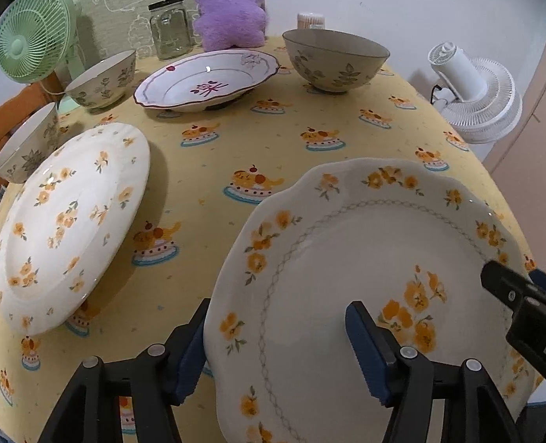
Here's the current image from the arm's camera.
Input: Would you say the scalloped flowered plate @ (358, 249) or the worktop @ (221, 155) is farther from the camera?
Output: The worktop.
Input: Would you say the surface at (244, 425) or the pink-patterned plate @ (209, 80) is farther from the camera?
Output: The pink-patterned plate @ (209, 80).
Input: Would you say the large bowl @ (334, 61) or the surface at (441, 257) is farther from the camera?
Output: The large bowl @ (334, 61).
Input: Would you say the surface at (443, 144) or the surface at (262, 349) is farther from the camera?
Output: The surface at (443, 144).
